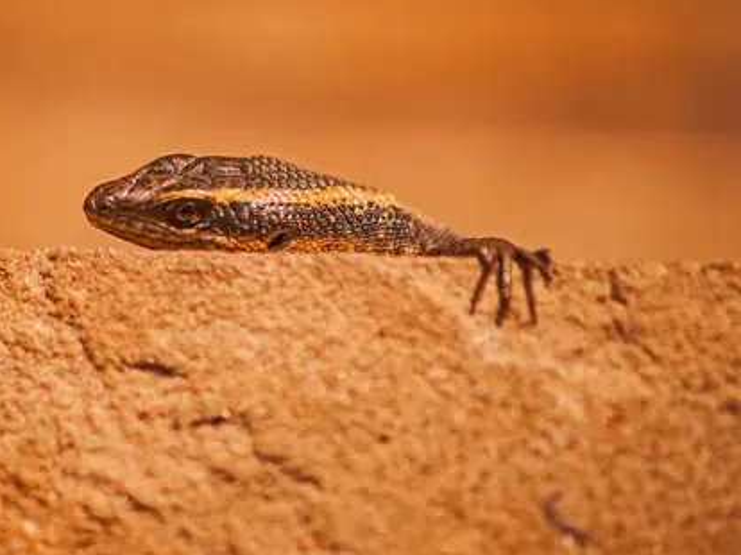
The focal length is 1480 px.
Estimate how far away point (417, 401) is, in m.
0.120
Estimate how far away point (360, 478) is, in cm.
11.9
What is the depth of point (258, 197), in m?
0.147
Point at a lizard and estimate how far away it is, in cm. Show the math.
Location: (292, 219)
Edge pixels: (92, 190), (550, 262)
Span in pixels = sqrt((550 - 92)**2 + (262 - 190)**2) = 464 px
Actual span ~ 4.6 cm
Depth = focal length * actual span / span in pixels = 1480 * 4.6 / 464 = 14.7 cm
